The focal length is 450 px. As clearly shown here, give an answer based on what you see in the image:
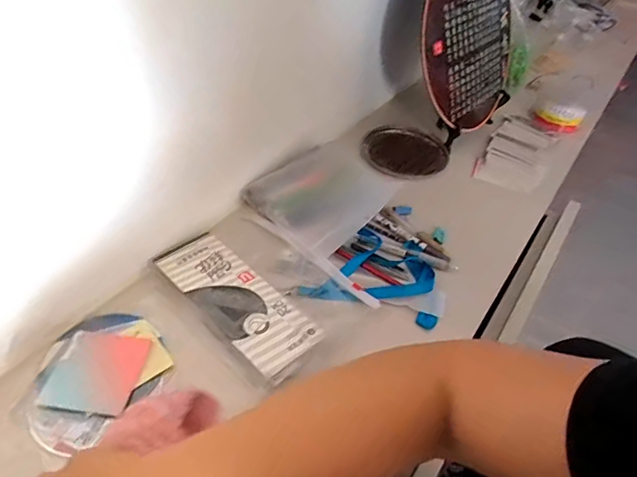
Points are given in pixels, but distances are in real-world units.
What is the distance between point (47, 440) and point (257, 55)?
54.2 centimetres

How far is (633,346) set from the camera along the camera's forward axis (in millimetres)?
1180

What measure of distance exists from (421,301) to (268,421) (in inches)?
11.23

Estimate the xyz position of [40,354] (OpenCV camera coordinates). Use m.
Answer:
(-0.280, 0.117, 0.456)

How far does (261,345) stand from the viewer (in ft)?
1.493

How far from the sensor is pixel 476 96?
28.64 inches

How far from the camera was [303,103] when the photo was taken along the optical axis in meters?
0.712

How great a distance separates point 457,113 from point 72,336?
617mm

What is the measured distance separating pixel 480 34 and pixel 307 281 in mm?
454

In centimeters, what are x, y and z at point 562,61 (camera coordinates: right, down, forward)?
(47.7, -34.6, 88.3)

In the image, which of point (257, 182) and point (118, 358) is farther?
point (257, 182)

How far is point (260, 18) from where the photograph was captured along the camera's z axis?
63.1cm

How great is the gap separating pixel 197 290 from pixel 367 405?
270 mm

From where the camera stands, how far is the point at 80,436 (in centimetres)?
39.7

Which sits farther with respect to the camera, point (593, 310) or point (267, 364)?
point (593, 310)

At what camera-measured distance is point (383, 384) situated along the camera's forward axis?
30.4cm

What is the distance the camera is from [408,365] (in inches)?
12.25

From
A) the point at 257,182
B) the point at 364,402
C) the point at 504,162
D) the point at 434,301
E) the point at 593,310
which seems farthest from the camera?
the point at 593,310

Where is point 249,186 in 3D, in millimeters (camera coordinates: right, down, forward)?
(-96, -72, 629)

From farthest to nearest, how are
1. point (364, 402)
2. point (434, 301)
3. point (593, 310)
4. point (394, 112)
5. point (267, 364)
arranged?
point (593, 310) > point (394, 112) > point (434, 301) > point (267, 364) > point (364, 402)

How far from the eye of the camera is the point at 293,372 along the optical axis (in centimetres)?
44.6

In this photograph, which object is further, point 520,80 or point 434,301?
point 520,80

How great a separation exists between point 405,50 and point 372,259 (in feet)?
1.927
